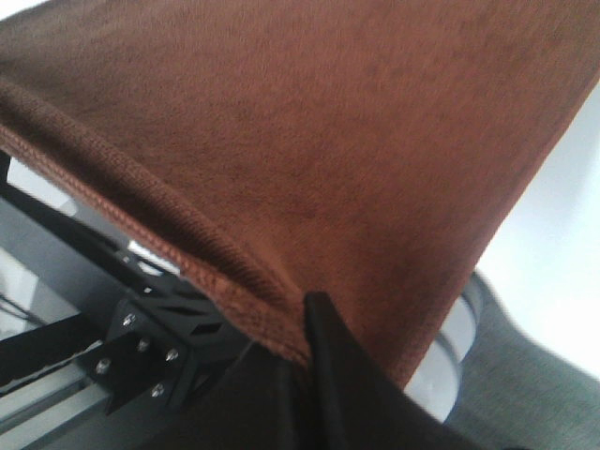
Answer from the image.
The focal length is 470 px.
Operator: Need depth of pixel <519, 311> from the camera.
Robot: Roughly 11.9in
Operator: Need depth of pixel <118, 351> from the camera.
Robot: Roughly 14.4in
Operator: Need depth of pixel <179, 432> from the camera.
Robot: Roughly 2.5in
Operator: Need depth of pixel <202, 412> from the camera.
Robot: Roughly 2.7in
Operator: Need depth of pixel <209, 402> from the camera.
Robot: Roughly 2.8in
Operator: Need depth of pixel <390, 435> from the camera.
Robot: Roughly 2.5in
